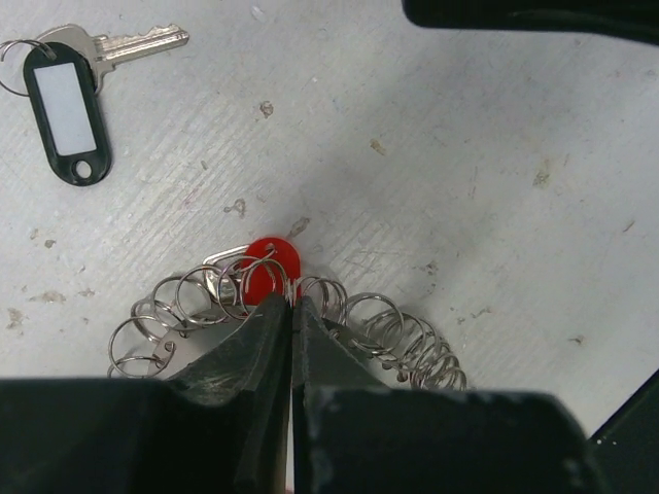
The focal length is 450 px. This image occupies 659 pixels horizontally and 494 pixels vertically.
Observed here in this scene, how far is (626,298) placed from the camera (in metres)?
0.189

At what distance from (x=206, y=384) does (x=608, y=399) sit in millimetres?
191

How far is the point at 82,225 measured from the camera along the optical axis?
16.0 centimetres

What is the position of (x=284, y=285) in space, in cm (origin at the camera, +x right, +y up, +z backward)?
(-1.7, -1.5, -16.8)

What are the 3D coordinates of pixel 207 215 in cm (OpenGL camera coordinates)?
(-4.6, 1.2, -16.4)

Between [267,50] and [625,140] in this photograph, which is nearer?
[267,50]

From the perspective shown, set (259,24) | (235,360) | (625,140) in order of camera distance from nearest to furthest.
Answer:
(235,360)
(259,24)
(625,140)

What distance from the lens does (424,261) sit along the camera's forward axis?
17.7 centimetres

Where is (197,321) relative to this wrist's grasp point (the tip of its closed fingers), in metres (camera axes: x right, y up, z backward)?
(-0.038, -0.010, -0.021)

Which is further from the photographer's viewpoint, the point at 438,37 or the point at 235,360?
the point at 438,37

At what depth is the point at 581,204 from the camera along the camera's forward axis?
180mm

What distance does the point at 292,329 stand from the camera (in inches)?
4.93

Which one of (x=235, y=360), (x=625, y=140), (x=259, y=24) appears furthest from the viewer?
(x=625, y=140)

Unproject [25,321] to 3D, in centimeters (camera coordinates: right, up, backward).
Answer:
(-11.6, -2.8, -16.3)

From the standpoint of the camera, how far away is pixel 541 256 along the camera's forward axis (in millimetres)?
182

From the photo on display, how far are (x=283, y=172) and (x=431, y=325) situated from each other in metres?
0.084

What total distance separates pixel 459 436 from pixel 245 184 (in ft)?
0.472

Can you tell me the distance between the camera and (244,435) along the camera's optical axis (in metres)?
0.059

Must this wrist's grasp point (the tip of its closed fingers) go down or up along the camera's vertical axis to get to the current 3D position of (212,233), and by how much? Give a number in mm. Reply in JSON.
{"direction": "up", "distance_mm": 24}

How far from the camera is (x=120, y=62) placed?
152 millimetres

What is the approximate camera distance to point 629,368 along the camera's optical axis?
19.4cm

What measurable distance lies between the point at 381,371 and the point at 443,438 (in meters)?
0.156

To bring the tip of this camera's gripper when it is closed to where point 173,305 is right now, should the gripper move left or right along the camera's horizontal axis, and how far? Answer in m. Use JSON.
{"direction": "left", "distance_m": 0.047}

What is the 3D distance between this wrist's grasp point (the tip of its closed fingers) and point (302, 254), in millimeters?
27

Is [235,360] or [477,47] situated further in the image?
[477,47]

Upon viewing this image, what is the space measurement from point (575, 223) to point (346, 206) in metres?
0.092
